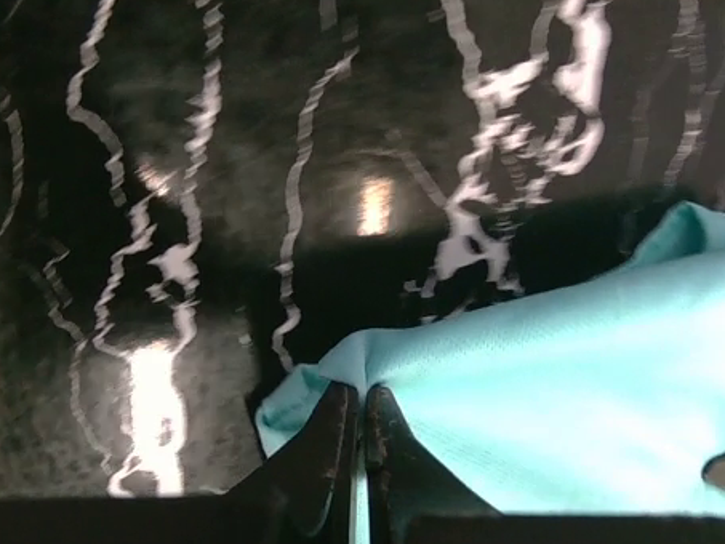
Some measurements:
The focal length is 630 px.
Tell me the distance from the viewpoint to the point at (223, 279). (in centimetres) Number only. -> 16.4
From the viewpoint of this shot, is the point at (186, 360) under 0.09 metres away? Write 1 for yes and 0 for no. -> 0
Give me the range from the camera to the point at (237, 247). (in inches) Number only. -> 6.4
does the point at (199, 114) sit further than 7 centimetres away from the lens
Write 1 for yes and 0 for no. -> 1
